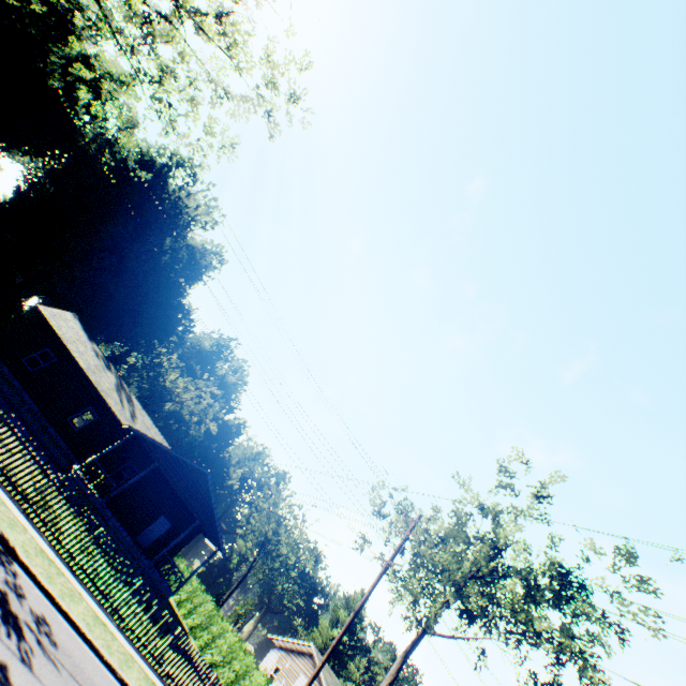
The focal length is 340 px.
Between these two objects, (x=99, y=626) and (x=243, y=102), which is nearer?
(x=99, y=626)

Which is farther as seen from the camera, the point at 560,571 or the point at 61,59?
the point at 61,59

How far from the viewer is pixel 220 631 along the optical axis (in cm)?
2586

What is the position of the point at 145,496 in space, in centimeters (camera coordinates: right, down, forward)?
(-1513, 1177, 2625)

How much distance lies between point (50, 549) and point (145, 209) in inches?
1961

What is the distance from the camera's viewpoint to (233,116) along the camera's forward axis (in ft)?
72.8

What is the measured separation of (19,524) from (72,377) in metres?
18.5

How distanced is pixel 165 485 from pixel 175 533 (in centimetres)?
381

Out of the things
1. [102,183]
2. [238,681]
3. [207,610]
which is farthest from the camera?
[102,183]

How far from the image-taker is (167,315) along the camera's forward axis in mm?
58656

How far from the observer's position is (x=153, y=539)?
26.1m

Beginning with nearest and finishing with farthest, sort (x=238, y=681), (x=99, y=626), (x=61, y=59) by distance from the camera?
(x=99, y=626) < (x=238, y=681) < (x=61, y=59)

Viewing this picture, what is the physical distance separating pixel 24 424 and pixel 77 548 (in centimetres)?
1630

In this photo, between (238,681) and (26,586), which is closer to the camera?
(26,586)

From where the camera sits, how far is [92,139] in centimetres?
5391

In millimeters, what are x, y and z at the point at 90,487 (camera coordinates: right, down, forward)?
(-15098, 8623, 20516)

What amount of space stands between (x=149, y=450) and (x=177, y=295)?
35604mm

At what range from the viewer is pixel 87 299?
55.1 metres

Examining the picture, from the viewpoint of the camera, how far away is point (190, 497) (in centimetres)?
2361

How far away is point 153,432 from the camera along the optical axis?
1195 inches

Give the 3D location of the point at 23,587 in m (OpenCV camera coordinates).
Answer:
(-7.36, 5.63, 7.89)

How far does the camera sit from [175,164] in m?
56.2

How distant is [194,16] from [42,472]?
21.8 m
